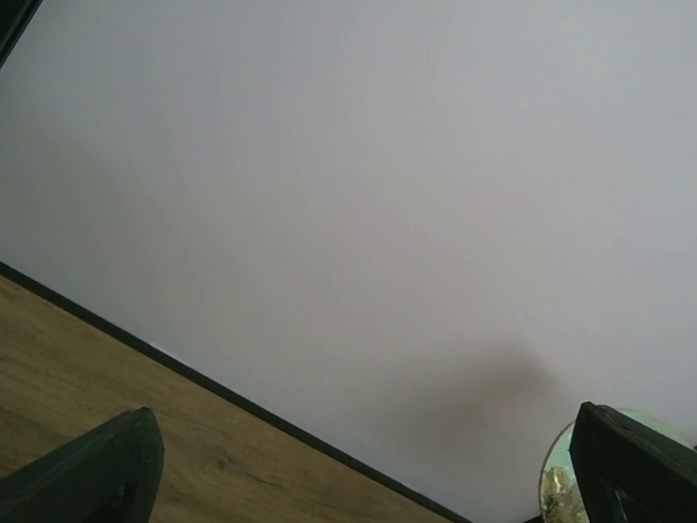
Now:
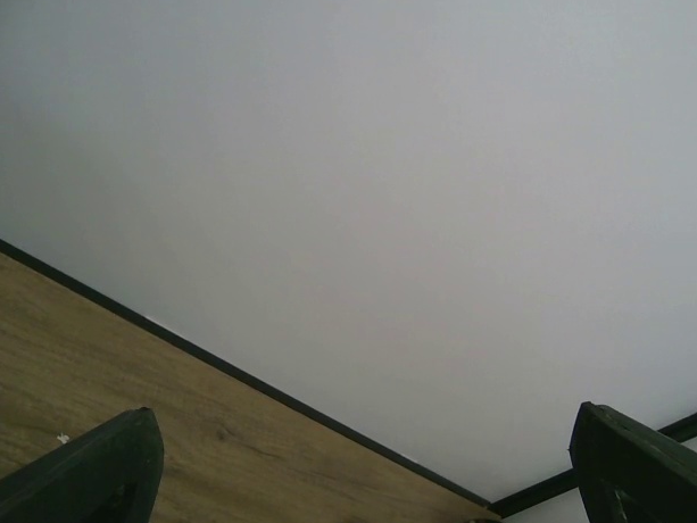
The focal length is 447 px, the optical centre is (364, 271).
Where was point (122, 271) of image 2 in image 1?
[128, 299]
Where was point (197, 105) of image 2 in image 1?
[205, 142]
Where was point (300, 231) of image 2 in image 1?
[303, 262]
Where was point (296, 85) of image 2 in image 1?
[300, 124]
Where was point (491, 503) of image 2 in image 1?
out of view
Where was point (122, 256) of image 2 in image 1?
[129, 285]
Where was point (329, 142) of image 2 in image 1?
[331, 177]
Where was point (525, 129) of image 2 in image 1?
[521, 164]
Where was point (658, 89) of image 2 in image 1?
[649, 127]
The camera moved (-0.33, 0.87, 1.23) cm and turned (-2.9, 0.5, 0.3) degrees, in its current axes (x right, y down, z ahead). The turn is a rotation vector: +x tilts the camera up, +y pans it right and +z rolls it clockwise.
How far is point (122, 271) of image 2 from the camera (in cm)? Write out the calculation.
Same point in image 1: (128, 299)
Lens distortion: small
Corrected for the turn = (128, 299) rotated by (2.9, -0.5, -0.3) degrees = (124, 278)
Parallax in y = 278 − 271 = 7 px, too small to triangulate
Estimated depth ≈ 54.2 cm
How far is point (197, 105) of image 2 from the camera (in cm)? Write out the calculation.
Same point in image 1: (205, 142)
Lens distortion: small
Corrected for the turn = (205, 142) rotated by (2.9, -0.5, -0.3) degrees = (197, 118)
Parallax in y = 118 − 105 = 13 px
Pixels from centre = 118 − 271 = -153 px
Depth = (focal length × move down − pixels from centre × move ahead) / parallax = (447 × 0.87 − (-153) × 1.23) / 13 = (388.89 − (-188.19)) / 13 = 577.08 / 13 = 44.4 cm
